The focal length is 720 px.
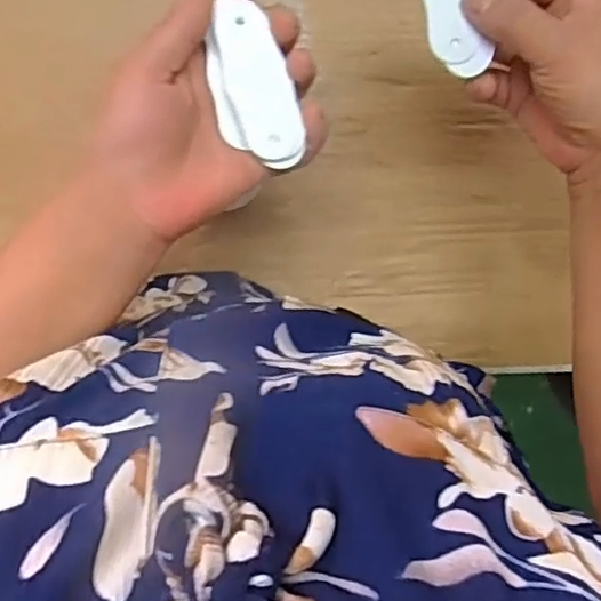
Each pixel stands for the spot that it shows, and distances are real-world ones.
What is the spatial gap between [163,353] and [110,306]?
0.05 m

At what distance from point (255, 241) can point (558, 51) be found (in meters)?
0.27

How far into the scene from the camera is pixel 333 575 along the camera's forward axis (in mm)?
195

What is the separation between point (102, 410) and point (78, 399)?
1.4 cm

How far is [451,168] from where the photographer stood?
0.55m

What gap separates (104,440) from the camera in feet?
0.79

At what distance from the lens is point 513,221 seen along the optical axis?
54.2cm

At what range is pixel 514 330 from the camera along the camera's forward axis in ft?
1.76

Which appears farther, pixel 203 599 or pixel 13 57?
pixel 13 57

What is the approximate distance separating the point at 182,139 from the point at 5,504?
0.19 metres

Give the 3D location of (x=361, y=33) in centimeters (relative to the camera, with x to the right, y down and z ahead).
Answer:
(4.5, -19.6, 51.7)

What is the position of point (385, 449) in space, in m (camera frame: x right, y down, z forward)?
(0.028, 0.048, 0.234)

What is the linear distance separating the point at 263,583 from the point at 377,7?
444mm

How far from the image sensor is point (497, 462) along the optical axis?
248mm

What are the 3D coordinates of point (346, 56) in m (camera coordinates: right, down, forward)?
(0.034, -0.180, 0.520)

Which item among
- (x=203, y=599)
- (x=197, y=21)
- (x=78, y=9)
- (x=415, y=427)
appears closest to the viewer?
(x=203, y=599)

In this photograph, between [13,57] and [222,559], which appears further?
[13,57]

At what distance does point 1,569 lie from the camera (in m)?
0.20

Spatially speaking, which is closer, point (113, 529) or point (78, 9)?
point (113, 529)

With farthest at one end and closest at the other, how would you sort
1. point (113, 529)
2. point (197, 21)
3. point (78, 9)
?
point (78, 9)
point (197, 21)
point (113, 529)

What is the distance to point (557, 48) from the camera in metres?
0.33

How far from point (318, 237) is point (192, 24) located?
234 mm

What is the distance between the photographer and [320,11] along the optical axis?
512mm
